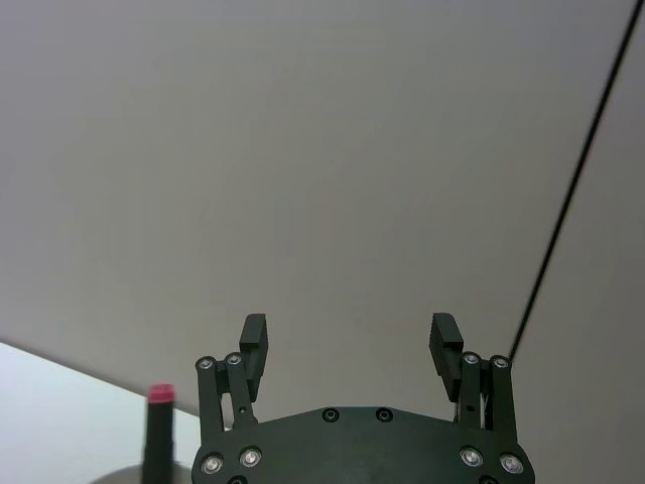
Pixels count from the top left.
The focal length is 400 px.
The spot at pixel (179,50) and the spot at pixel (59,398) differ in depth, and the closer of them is the spot at pixel (179,50).
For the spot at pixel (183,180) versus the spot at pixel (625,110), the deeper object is the spot at pixel (183,180).
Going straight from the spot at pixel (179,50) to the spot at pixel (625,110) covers 29.2 centimetres.
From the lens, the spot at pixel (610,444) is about 28.6 centimetres away.
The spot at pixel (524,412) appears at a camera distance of 29.7 centimetres.
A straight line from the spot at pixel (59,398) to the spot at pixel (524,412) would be 41.5 centimetres long.
